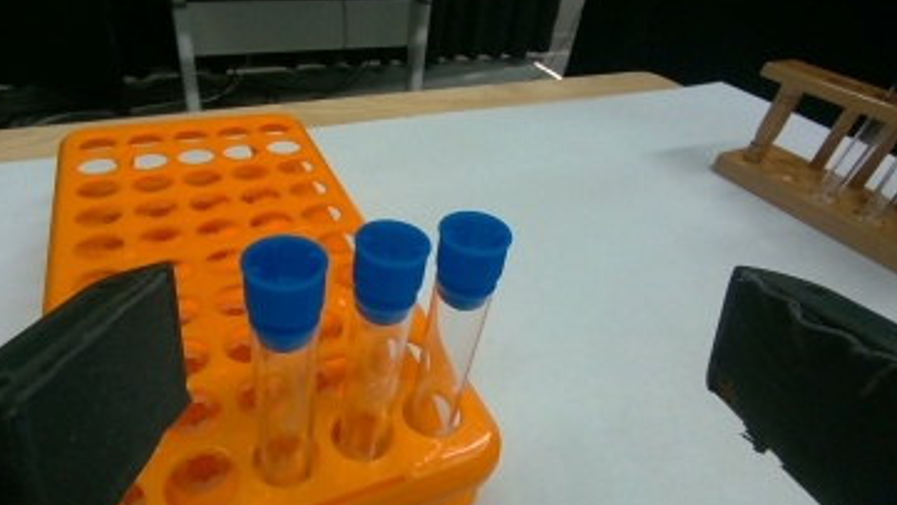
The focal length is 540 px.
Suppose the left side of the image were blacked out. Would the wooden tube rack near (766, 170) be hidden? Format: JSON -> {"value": "no"}
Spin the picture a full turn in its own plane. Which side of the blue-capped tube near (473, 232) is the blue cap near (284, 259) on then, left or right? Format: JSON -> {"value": "left"}
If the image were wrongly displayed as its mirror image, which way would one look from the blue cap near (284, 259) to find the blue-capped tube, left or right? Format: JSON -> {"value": "left"}
